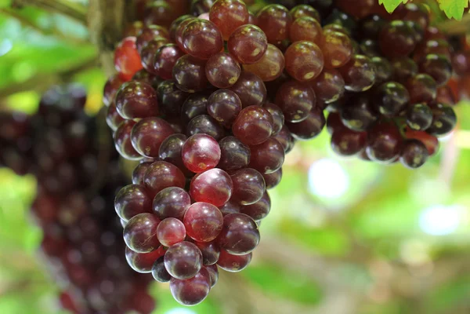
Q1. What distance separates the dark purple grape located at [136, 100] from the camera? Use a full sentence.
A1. Measured from the camera, the dark purple grape located at [136, 100] is 13.5 in away.

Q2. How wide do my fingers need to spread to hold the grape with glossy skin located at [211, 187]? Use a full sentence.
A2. Width-wise, the grape with glossy skin located at [211, 187] comes in at 0.7 in.

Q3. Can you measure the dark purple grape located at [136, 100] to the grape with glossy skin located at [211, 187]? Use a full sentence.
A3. The distance of the dark purple grape located at [136, 100] from the grape with glossy skin located at [211, 187] is about 2.5 in.

